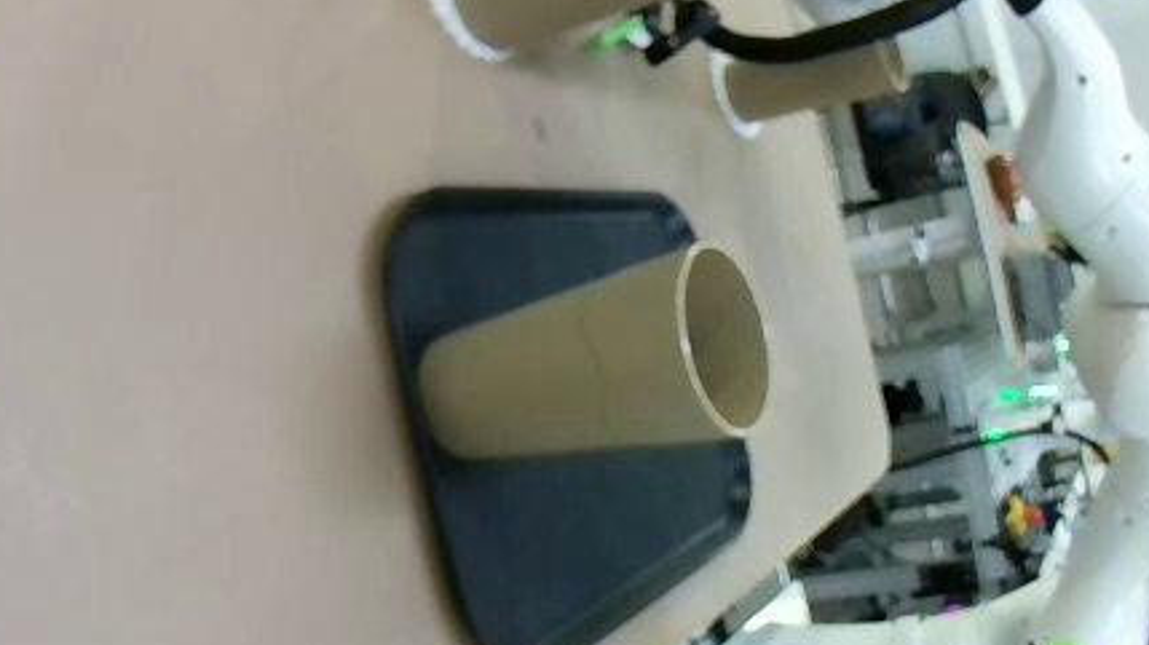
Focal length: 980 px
**Is the tan cup at (646, 354)'s width bigger than 42 mm? (yes/no)**
yes

**Could you tell me how long the tan cup at (646, 354) is in the real world?**
167 mm

